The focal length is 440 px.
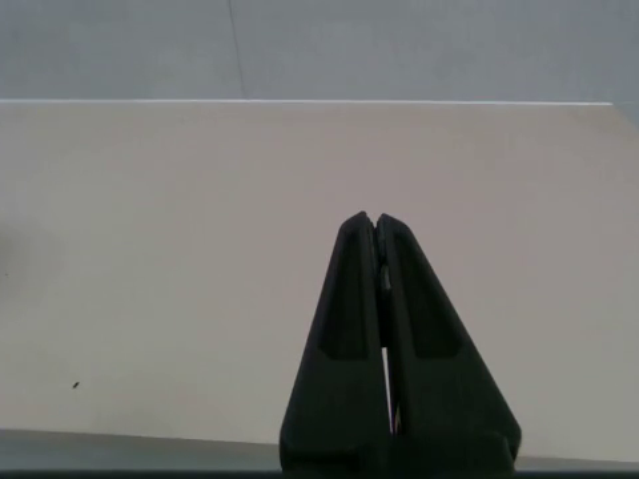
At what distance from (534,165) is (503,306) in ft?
0.784

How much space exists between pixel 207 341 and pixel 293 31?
1.617ft

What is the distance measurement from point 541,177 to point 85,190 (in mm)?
559

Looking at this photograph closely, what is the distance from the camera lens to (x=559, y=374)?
335 mm

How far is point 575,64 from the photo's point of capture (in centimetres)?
63.7

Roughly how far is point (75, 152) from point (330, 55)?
1.302 ft

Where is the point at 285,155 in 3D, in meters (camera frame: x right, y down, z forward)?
(-0.044, -0.111, 0.574)

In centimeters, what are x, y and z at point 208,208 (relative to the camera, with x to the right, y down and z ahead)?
(-12.7, -3.6, 50.7)

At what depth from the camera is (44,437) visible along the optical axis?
336 millimetres

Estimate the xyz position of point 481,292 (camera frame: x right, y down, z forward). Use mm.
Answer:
(152, 49, 398)

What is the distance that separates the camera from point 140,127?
2.128 ft

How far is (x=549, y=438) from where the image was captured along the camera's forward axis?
0.302 m

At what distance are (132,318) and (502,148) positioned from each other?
48.3 centimetres

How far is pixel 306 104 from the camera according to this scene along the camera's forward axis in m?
0.668

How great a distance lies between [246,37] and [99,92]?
10.99 inches

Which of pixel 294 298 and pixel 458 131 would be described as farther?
pixel 458 131

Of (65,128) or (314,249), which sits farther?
(65,128)

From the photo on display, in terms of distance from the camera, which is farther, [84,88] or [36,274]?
[84,88]

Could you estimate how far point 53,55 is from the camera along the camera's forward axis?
71.1 cm

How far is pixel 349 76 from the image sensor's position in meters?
0.695

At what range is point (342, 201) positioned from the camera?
0.500 m
